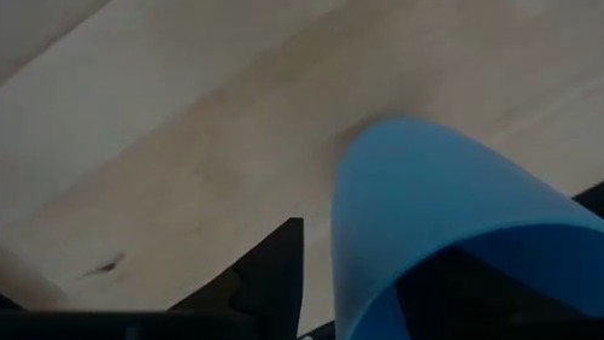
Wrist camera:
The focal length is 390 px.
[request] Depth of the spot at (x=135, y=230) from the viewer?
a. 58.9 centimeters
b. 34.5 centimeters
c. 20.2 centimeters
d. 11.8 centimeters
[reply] c
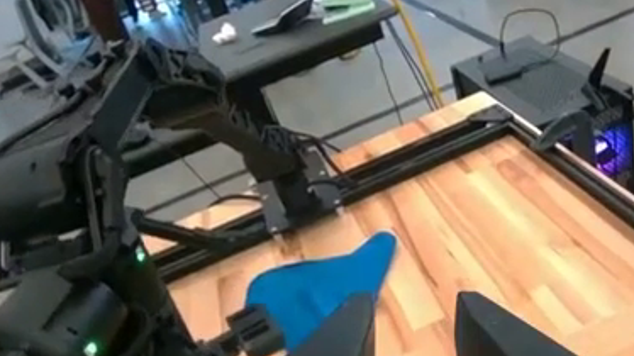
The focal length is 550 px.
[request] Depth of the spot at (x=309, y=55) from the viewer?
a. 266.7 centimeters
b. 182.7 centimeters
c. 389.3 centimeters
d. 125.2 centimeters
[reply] d
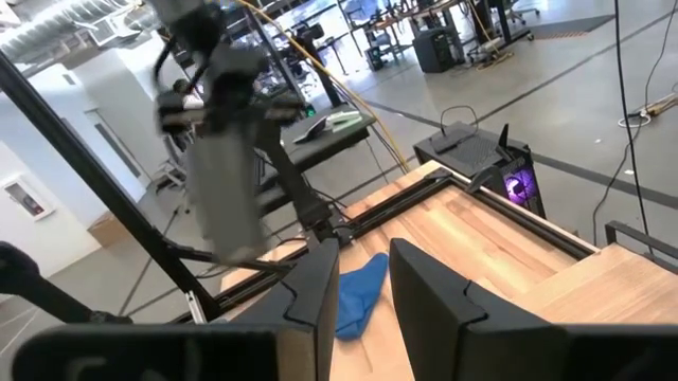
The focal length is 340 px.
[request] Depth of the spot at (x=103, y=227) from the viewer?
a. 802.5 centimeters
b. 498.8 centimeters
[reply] b
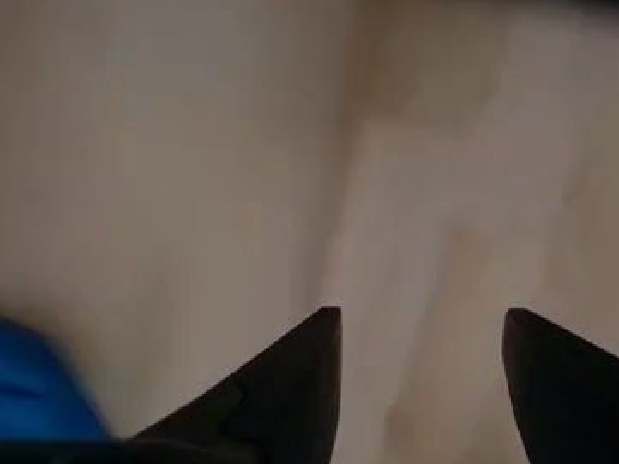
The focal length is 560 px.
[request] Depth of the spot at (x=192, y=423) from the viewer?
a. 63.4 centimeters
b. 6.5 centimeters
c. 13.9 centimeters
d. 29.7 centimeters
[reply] b
